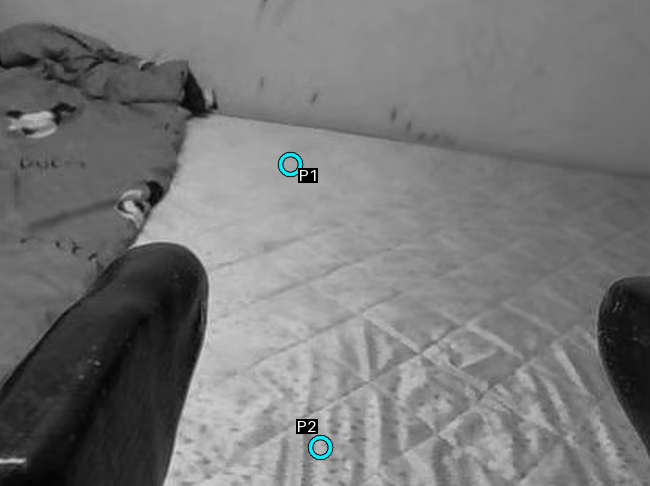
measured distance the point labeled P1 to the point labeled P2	69.9 centimetres
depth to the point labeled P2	58.6 centimetres
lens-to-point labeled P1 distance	119.5 centimetres
